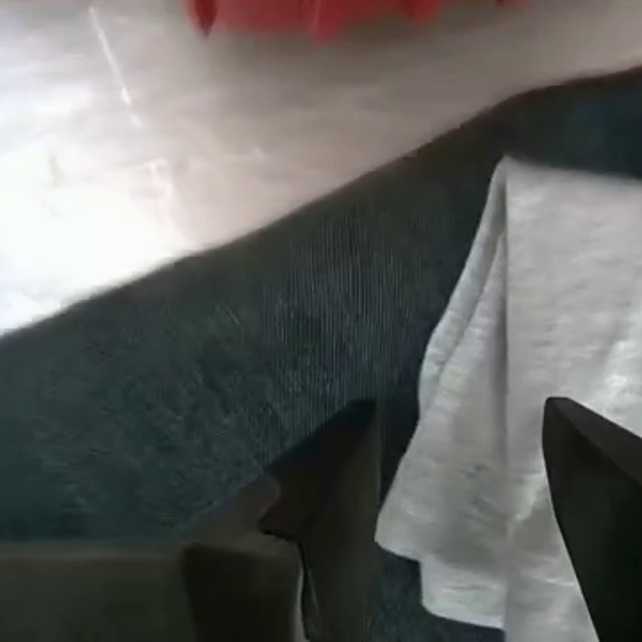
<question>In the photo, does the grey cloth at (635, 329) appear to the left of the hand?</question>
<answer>No.</answer>
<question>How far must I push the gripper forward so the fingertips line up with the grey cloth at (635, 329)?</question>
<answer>Around 6 centimeters.</answer>
